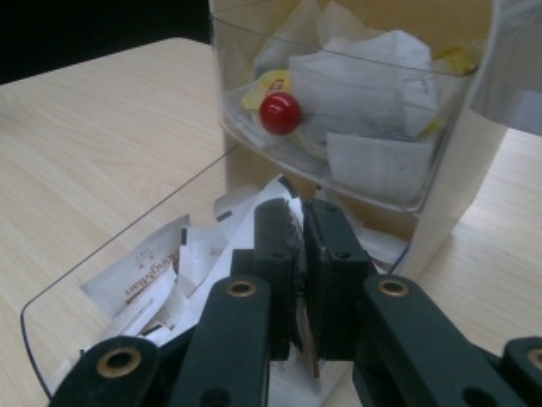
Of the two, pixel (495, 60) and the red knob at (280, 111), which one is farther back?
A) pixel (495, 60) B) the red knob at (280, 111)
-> B) the red knob at (280, 111)
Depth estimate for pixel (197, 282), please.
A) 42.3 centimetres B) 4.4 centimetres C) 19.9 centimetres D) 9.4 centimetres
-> C) 19.9 centimetres
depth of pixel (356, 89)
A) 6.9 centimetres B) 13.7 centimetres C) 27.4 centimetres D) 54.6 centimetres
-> B) 13.7 centimetres
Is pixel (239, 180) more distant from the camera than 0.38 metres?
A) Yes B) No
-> B) No
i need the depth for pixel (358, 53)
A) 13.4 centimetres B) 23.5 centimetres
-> A) 13.4 centimetres
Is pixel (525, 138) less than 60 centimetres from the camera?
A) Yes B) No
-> A) Yes
